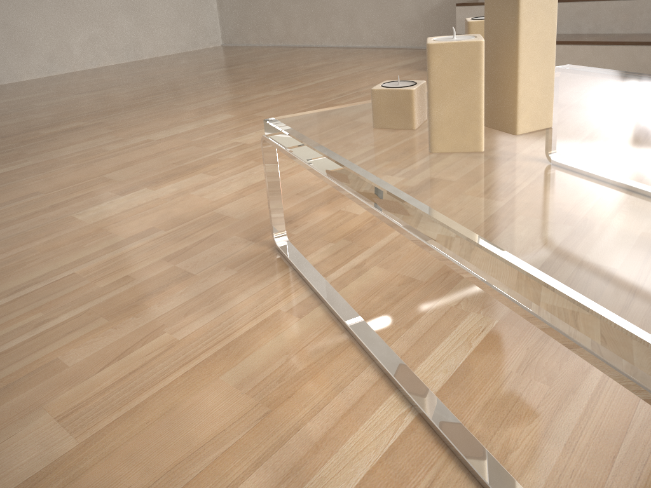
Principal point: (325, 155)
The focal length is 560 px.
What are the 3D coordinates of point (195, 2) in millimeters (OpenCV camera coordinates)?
(-1065, -1252, 4561)

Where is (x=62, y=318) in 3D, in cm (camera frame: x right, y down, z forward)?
(-41, 25, 86)

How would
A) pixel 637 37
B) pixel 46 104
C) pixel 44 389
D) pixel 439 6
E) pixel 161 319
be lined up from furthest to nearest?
pixel 439 6 → pixel 46 104 → pixel 637 37 → pixel 161 319 → pixel 44 389

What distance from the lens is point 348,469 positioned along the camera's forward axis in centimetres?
56

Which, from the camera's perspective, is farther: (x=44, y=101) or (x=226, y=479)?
(x=44, y=101)

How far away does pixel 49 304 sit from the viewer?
91 cm

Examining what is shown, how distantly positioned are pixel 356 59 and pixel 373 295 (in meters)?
2.59

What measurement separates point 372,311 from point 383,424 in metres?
0.22

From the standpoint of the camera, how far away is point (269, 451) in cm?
59

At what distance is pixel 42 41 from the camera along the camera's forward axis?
12.1ft

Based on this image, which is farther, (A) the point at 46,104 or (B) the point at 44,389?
(A) the point at 46,104

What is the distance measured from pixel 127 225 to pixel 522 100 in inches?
33.8

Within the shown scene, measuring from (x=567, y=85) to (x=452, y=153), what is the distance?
440 mm

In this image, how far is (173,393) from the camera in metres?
0.68

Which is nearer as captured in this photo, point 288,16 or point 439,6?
point 439,6

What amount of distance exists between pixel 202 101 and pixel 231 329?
5.84ft

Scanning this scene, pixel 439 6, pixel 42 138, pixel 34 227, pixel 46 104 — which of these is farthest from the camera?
pixel 439 6

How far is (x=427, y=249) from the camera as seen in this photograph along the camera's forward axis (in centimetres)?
53

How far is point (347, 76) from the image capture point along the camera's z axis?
2771 millimetres

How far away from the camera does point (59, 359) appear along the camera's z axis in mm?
765

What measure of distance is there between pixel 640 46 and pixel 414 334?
183cm

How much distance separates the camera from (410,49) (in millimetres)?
3564

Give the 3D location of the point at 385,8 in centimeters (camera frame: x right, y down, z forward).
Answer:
(39, -96, 365)
